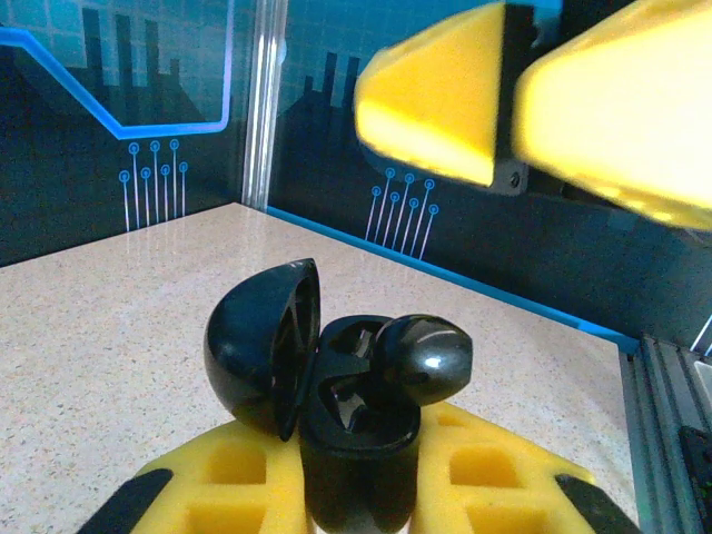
Does the black earbud located at column 421, row 353 stretch wider than 4 centimetres?
no

In this picture, how far from the camera is the black earbud located at column 421, row 353? Roughly is fine.
7 centimetres

Depth to the lid located at column 263, row 327, please. Roughly is fine.
7 centimetres

